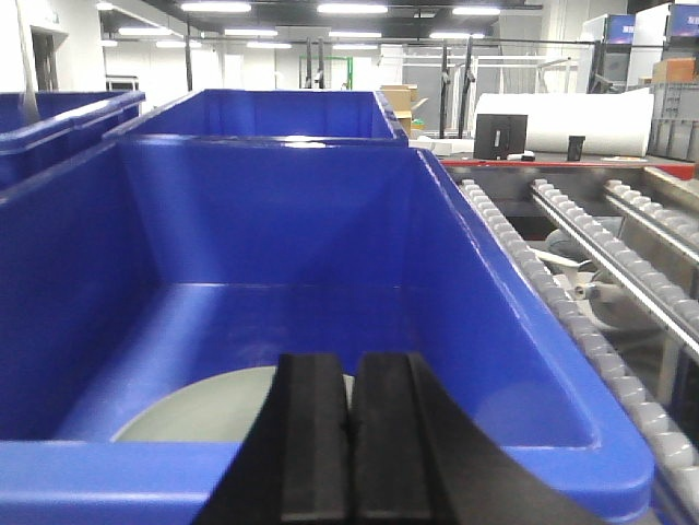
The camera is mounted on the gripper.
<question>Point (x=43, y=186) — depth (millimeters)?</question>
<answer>427mm</answer>
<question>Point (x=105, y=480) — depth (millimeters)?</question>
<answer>156mm</answer>
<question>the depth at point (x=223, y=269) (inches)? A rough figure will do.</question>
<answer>24in</answer>
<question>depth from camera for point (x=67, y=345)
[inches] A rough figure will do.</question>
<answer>18in</answer>
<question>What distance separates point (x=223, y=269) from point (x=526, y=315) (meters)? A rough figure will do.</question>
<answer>0.42m</answer>
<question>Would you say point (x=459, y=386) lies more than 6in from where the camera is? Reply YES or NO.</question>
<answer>YES</answer>
